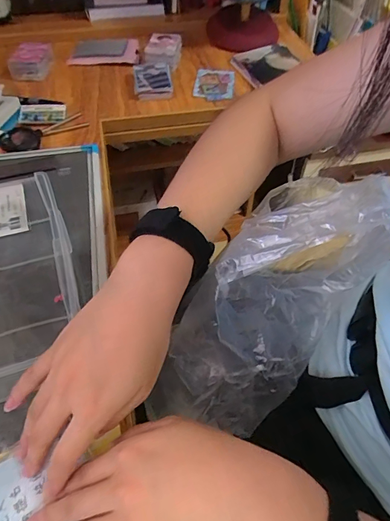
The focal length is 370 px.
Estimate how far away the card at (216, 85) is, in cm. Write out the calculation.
Edges: (193, 85), (234, 85)
Physical size ≈ 7.6 cm
Apparent size = 234 − 193 = 41 px
Depth = focal length × physical size ÷ apparent size = 370 × 7.6 ÷ 41 = 68.6 cm
